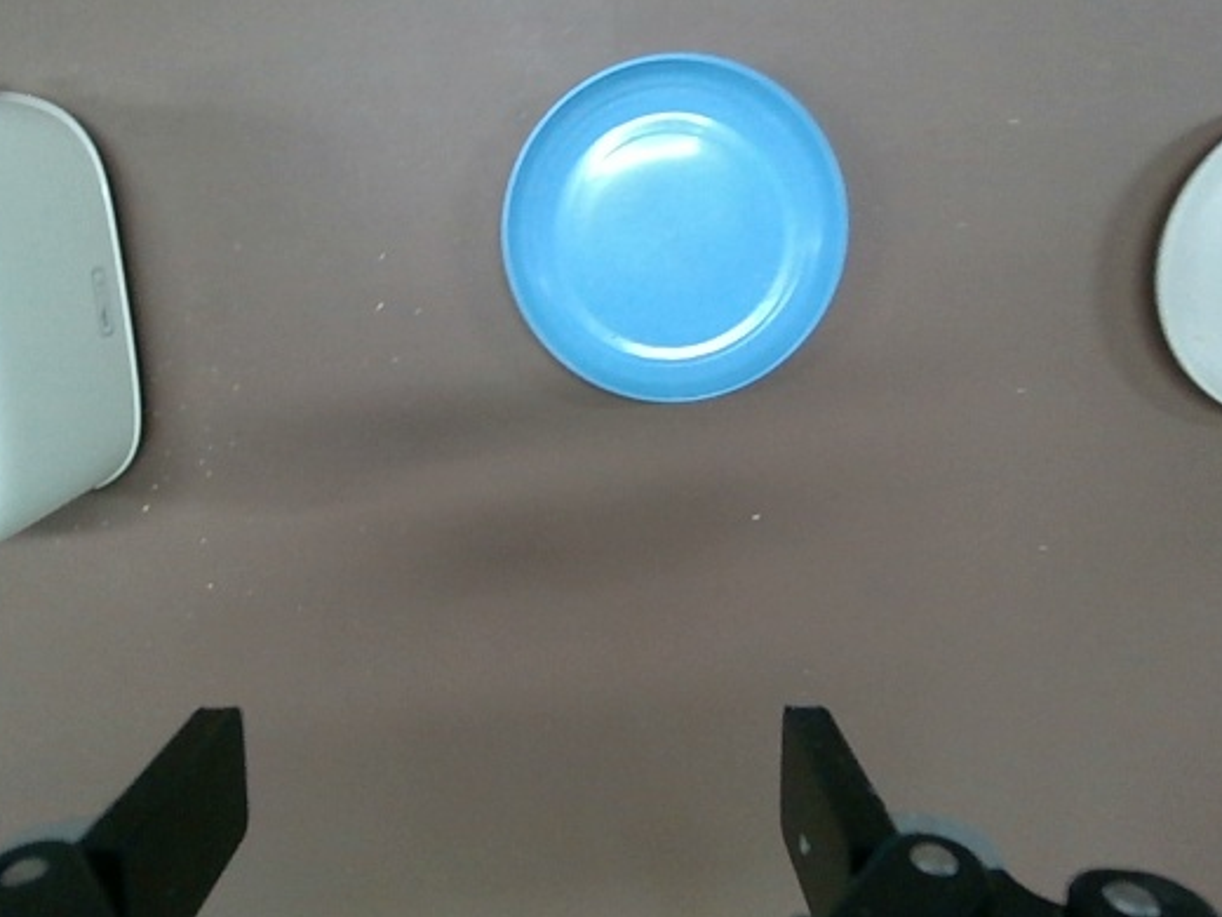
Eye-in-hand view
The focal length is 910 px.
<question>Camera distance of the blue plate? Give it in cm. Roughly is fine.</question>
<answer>Estimated at 54 cm.</answer>
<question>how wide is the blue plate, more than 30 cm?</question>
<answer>No.</answer>
